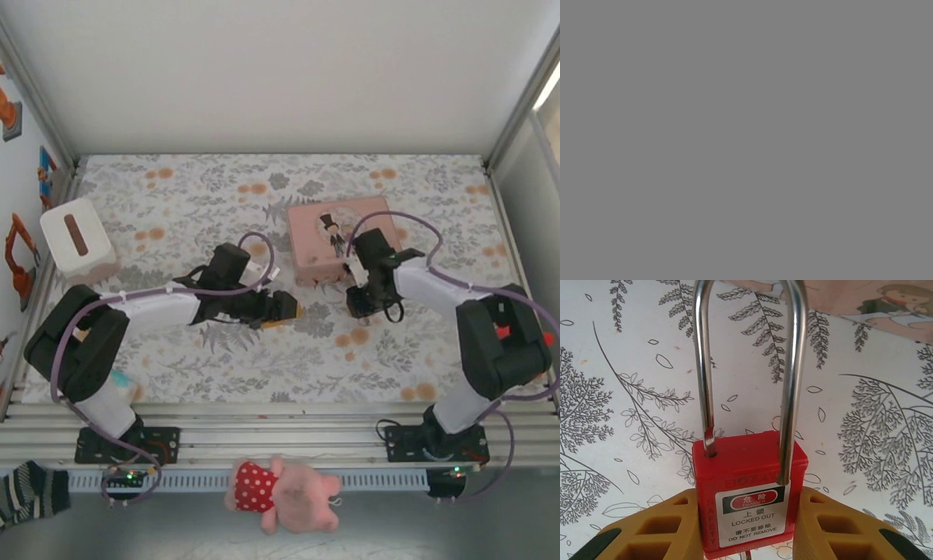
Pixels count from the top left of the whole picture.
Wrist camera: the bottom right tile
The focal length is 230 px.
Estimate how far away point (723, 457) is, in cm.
7.7
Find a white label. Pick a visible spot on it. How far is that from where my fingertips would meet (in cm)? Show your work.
Where the fingertips would meet: at (748, 503), depth ~ 9.4 cm
White label: at (752, 516), depth ~ 8.1 cm
Forward = object depth - fingertip depth = 8.1 - 9.4 = -1.3 cm
Right of the fingertips ~ 0.1 cm
Down from the fingertips ~ 0.0 cm
Straight-line distance = sqrt(forward**2 + right**2 + down**2) = sqrt((-1.3)**2 + 0.1**2 + 0.0**2) = 1.3 cm
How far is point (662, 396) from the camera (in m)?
0.105
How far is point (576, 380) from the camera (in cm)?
10.3
